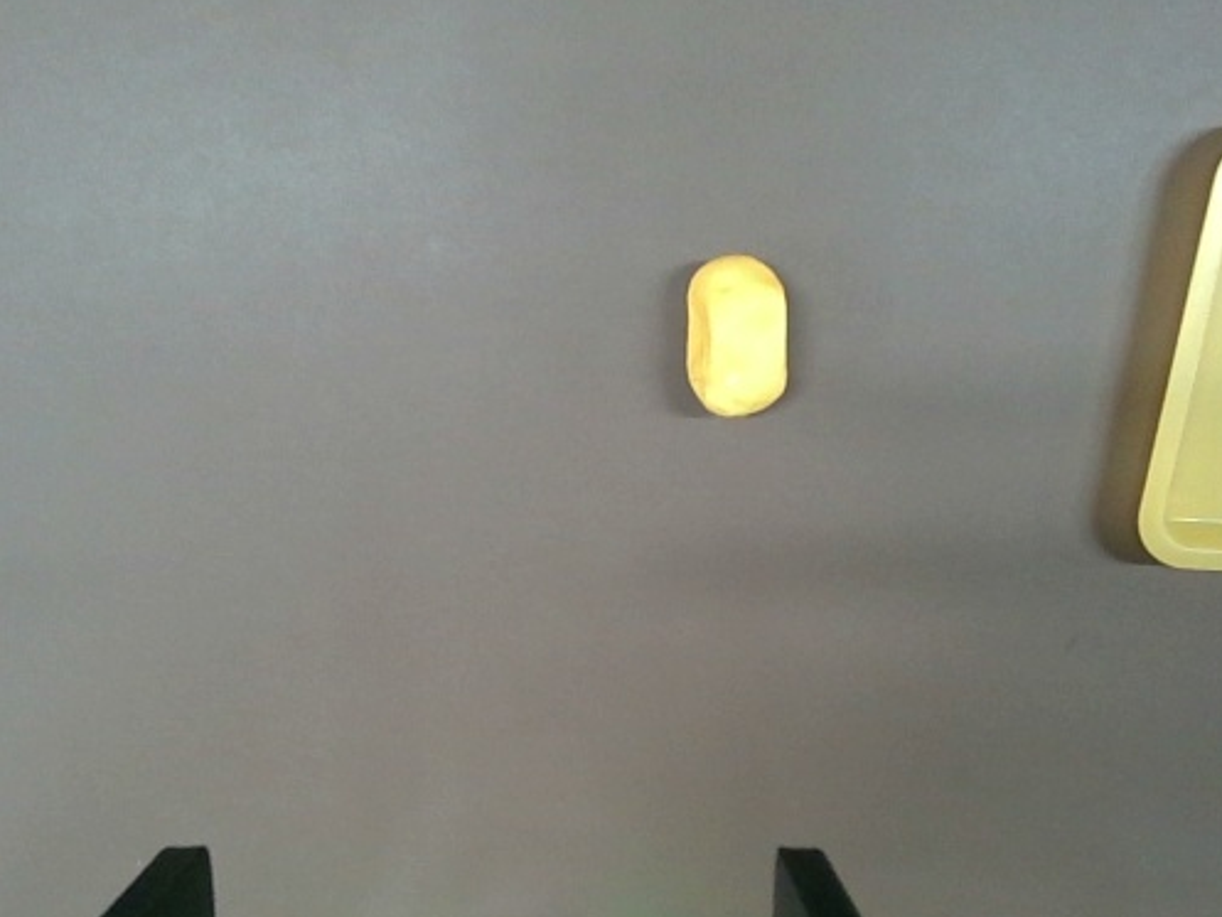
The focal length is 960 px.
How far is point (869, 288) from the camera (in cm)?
57.3
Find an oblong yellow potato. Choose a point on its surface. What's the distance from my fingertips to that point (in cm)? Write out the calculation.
Where the fingertips would meet: pixel (495, 911), depth ≈ 16.4 cm
Oblong yellow potato: pixel (736, 342), depth ≈ 54.7 cm
Ahead = object depth − fingertip depth = 54.7 − 16.4 = 38.3 cm
Right of the fingertips ≈ 11.4 cm
Down from the fingertips ≈ -18.2 cm
Total distance = √(ahead² + right² + down²) = √(38.3² + 11.4² + (-18.2)²) = 43.9 cm
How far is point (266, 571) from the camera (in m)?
0.648
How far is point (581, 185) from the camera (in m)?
0.566
